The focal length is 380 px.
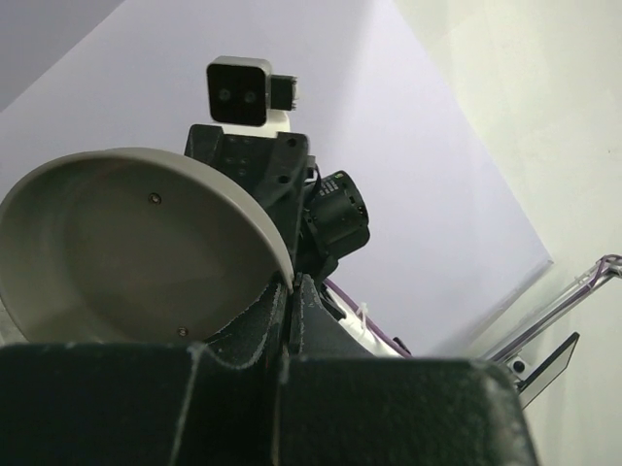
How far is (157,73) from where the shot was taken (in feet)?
2.270

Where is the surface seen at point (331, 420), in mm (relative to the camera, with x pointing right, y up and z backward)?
(2, -15, -30)

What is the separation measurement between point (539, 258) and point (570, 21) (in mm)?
496

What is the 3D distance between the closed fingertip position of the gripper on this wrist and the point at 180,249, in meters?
0.050

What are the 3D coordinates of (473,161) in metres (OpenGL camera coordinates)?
(0.332, 0.150, -0.767)

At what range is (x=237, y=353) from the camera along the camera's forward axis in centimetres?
7.3

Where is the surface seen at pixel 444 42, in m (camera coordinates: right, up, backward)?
(0.270, 0.387, -0.754)

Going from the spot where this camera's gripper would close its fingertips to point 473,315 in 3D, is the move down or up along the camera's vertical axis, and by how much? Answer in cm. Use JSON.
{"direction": "down", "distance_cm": 15.9}

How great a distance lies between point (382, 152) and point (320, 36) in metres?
0.246

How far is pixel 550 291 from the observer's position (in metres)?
0.879

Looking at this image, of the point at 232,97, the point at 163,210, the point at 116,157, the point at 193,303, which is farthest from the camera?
the point at 232,97

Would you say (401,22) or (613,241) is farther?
(613,241)

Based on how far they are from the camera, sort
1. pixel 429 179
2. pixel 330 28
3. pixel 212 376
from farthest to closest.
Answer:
pixel 429 179 > pixel 330 28 > pixel 212 376

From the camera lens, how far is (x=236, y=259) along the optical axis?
156mm

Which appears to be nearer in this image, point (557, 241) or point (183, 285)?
point (183, 285)

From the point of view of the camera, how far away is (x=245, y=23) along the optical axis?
688 millimetres

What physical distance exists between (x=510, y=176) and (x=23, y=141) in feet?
3.184

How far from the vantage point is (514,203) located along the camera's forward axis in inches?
31.19

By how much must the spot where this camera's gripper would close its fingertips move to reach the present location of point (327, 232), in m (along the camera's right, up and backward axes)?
(0.020, 0.020, -0.173)

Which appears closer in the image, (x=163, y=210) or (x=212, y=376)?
(x=212, y=376)

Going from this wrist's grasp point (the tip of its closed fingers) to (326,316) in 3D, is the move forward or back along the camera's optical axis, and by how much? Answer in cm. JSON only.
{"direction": "back", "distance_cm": 5.1}

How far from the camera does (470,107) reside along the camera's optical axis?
2.566 feet

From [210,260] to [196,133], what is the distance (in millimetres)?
114

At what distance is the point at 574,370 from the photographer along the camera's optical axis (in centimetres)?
88.4

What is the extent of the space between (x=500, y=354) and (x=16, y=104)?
3.309ft

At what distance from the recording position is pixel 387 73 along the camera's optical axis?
722mm

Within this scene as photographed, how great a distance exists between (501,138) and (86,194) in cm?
84.4
